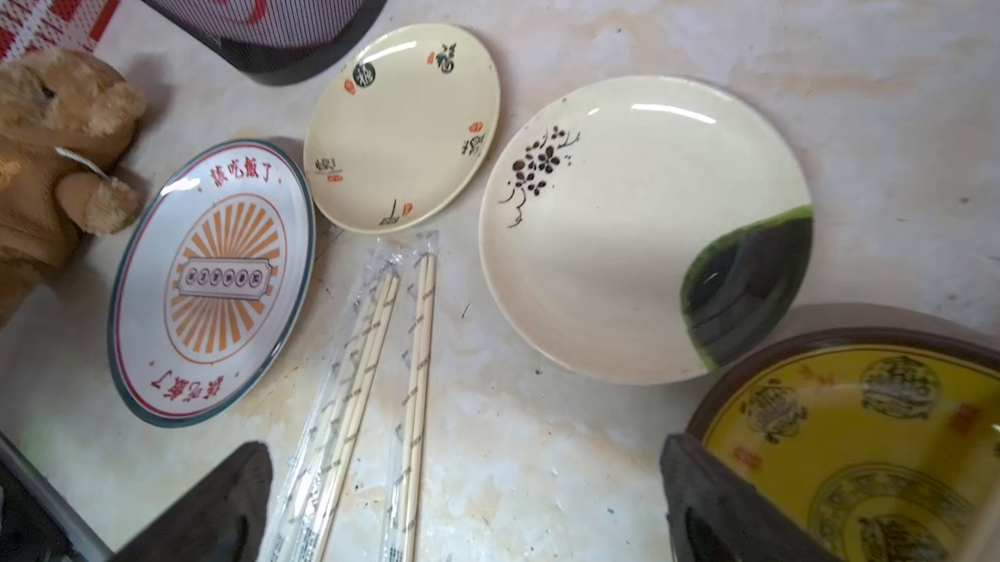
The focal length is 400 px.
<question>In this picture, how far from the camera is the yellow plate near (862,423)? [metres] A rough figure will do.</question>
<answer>~0.16m</answer>
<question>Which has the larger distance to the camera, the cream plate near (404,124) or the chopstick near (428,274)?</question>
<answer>The cream plate</answer>
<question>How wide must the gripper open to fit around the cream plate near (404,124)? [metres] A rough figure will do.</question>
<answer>~0.15m</answer>
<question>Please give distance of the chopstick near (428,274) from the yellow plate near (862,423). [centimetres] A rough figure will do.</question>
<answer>~21cm</answer>
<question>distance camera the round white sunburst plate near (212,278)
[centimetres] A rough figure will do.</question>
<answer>~31cm</answer>
